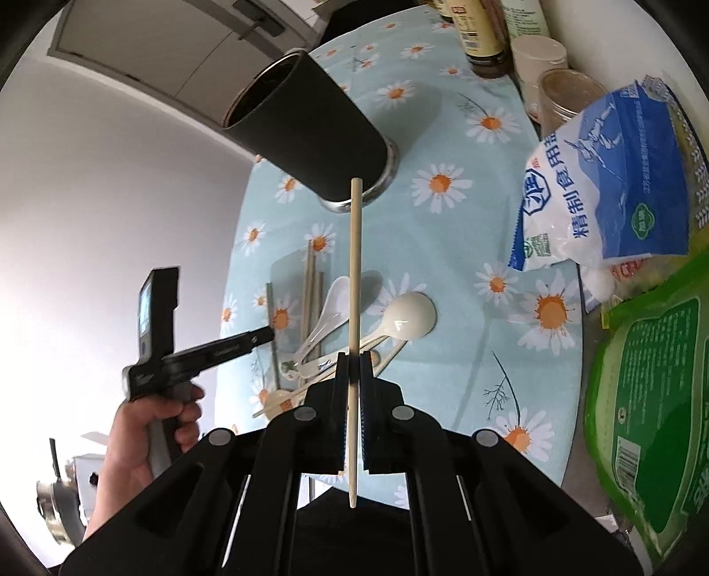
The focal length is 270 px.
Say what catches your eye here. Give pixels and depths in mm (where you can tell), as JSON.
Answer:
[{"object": "black utensil cup", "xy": [306, 129], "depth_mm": 198}, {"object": "green packet", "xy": [656, 386]}]

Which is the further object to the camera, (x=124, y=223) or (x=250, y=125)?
(x=124, y=223)

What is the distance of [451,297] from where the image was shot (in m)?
0.223

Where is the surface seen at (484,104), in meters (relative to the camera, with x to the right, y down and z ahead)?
(0.155, -0.221, 0.231)

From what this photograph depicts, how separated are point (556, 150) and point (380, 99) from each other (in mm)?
286

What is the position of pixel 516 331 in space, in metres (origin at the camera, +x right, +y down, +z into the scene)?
(0.131, 0.030, 0.186)

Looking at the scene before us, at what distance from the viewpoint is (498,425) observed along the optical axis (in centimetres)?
17.6

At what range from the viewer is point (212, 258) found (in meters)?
1.475

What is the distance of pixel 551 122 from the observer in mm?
142

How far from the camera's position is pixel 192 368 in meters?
0.189

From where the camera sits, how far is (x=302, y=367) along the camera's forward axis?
285mm

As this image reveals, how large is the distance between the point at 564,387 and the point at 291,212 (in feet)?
1.240

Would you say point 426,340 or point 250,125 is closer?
point 250,125

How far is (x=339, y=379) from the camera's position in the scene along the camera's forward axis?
0.102 metres

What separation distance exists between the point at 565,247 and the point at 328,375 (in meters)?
0.241

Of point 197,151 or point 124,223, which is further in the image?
point 197,151

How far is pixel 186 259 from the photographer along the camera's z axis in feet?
4.335

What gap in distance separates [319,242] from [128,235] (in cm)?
131.5
